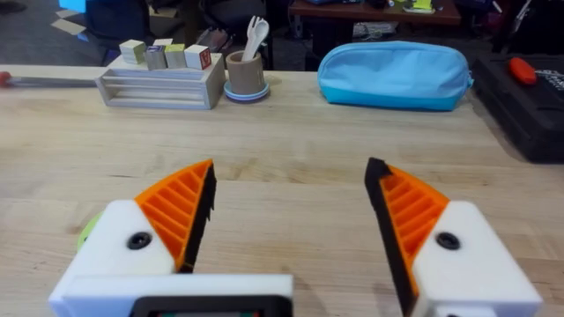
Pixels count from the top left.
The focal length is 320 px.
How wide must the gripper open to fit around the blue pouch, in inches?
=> 4 inches.
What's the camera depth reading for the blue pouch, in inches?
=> 20 inches.
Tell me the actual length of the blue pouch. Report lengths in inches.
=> 9 inches.
